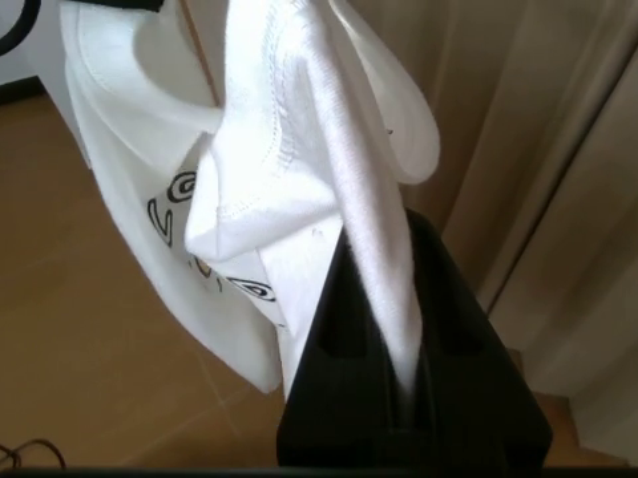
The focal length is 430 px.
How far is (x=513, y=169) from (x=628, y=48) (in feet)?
1.12

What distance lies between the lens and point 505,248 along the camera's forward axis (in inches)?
41.95

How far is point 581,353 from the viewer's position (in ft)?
3.44

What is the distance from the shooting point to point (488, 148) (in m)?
0.93

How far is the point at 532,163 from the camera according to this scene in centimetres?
85.5

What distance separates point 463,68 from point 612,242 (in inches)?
17.89

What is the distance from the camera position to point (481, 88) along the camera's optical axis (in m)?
0.87

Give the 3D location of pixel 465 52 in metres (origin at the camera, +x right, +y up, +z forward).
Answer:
(0.292, 0.371, 0.826)

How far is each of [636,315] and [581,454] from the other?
50.5 cm

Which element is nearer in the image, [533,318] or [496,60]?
[496,60]

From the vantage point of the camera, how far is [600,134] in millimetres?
693

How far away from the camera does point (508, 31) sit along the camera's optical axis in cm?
75.4

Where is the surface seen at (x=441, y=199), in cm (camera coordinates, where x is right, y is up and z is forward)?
(34.9, 11.1, 118.9)

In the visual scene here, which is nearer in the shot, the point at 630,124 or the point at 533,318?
the point at 630,124

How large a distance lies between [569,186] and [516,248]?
0.27 meters

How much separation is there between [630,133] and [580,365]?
27.21 inches

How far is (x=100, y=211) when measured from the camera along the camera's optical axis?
5.256 feet

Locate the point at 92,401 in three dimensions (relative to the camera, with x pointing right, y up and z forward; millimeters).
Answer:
(-608, -440, 1200)

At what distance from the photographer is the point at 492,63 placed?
0.81m

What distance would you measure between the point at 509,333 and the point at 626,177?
2.324 feet
